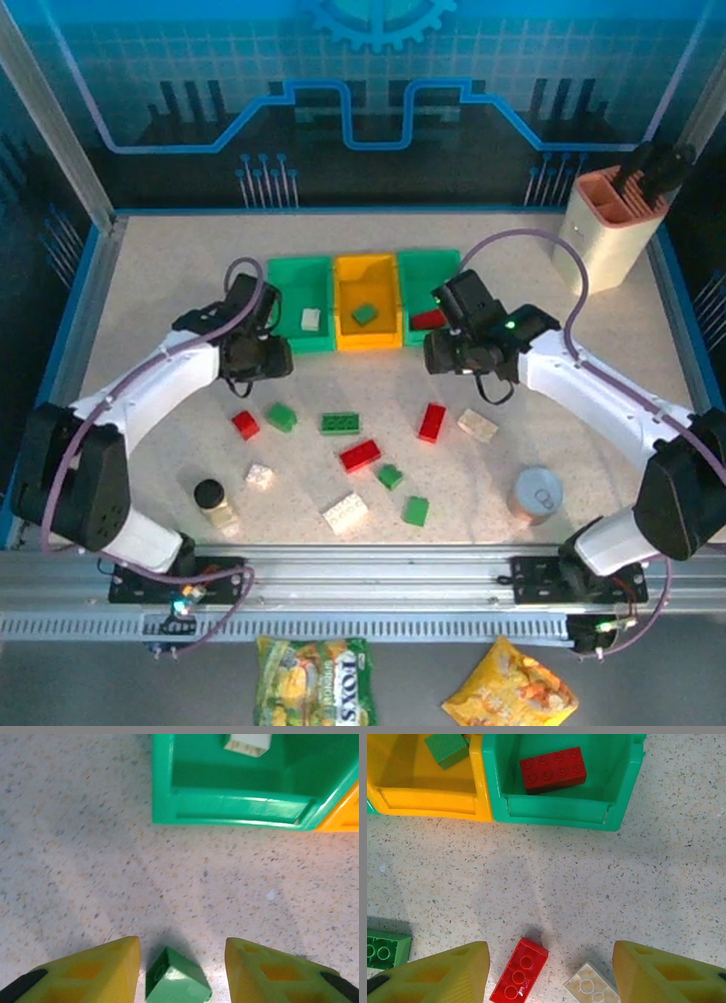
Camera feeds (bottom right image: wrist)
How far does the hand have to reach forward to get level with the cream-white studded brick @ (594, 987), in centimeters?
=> 6.7 cm
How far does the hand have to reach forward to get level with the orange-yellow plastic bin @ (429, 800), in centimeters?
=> 14.9 cm
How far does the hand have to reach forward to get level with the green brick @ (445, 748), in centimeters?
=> 19.9 cm
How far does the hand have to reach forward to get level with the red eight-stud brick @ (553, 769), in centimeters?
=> 17.5 cm
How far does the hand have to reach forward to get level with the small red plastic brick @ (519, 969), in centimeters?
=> 7.8 cm
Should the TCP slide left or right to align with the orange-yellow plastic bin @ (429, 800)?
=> left
